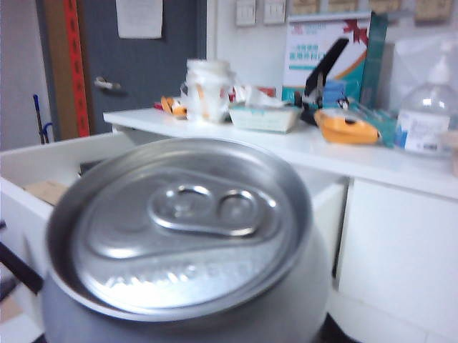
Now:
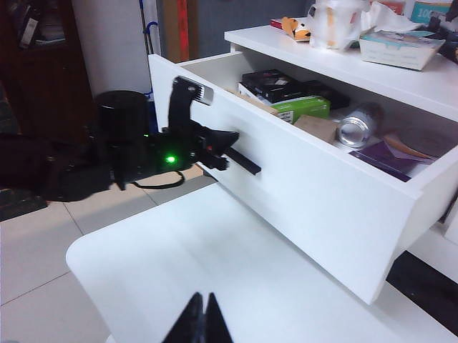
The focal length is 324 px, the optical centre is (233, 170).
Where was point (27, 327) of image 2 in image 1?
out of view
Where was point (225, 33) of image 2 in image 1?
[105, 114]
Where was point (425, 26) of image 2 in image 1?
[292, 103]
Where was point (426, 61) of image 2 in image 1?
[288, 124]
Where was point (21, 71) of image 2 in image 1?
out of view
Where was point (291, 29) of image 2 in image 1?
[169, 107]
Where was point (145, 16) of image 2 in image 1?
[42, 118]
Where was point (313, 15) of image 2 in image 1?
[186, 92]
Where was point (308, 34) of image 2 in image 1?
[185, 110]
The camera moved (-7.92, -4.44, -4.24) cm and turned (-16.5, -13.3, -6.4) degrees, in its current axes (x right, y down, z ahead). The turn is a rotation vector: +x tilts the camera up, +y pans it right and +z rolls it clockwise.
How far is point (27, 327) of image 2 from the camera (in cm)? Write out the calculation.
Match in image 1: out of view, so can't triangulate
Estimated depth ≈ 128.8 cm
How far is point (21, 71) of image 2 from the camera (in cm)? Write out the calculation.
Match in image 1: out of view, so can't triangulate
Estimated depth ≈ 185.1 cm
